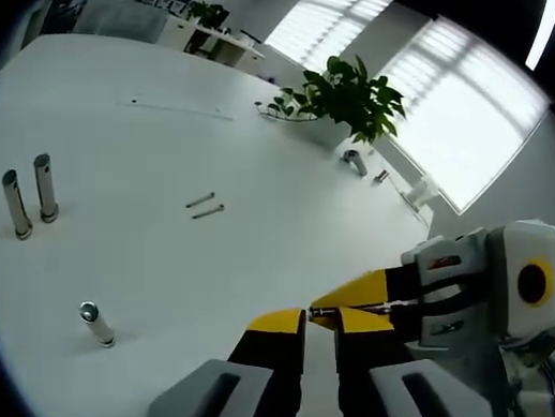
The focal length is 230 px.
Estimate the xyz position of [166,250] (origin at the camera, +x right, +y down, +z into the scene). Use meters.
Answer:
(-0.117, 0.042, 0.214)

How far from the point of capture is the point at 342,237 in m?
0.428

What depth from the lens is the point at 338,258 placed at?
1.214 feet

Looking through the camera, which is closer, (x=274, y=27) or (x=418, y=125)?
(x=418, y=125)

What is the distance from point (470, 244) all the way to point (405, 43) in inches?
115.69

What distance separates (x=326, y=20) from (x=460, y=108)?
7.777 ft

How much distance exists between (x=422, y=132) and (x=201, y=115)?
2.324m

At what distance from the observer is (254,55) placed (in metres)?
2.587

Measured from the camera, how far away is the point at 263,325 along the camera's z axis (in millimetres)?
90

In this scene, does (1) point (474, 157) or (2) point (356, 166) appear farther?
(1) point (474, 157)

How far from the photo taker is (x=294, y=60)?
292.1cm

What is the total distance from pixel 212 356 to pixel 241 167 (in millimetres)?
311

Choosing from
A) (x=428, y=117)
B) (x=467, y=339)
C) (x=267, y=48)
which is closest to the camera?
(x=467, y=339)

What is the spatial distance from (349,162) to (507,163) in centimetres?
205.1

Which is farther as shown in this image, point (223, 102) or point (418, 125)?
point (418, 125)

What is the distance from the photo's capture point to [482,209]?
1.609m

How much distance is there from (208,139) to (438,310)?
1.396 feet

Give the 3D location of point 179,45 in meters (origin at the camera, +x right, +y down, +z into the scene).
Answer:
(-1.227, -1.835, 1.942)

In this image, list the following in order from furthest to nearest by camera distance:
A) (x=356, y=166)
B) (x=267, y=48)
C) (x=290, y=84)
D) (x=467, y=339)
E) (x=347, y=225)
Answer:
(x=267, y=48)
(x=290, y=84)
(x=356, y=166)
(x=347, y=225)
(x=467, y=339)

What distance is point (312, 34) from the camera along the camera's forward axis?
8.890 ft

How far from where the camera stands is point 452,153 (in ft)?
5.821

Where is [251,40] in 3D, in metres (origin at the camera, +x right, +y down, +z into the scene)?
(-0.537, -2.615, 2.845)

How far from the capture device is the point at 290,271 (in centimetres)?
29.1
